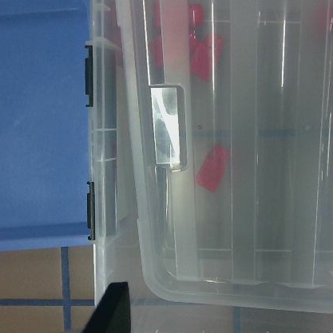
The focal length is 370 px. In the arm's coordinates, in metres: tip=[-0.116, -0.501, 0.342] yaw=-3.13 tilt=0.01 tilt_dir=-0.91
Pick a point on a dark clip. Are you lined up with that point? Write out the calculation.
Dark clip: at (89, 82)
Going straight down, the gripper lands at: (222, 173)
Offset right in the image ≈ -0.117 m
Offset up in the image ≈ 0.106 m
Image right, in the arm's axes = (cos(yaw), sin(yaw)) = (cos(-3.13), sin(-3.13)) = (-1.000, -0.012)
Image up, in the arm's axes = (-sin(yaw), cos(yaw)) = (0.012, -1.000)
Move = offset right × image right + offset up × image up = -0.117 × (-1.000, -0.012) + 0.106 × (0.012, -1.000) = (0.118, -0.105) m
Goal = tip + move = (-0.116, -0.501) + (0.118, -0.105) = (0.002, -0.606) m
Distance to move = √(0.118² + (-0.105)²) = 0.158 m
Lined up (within 0.02 m)? 0.158 ≥ 0.02, so no
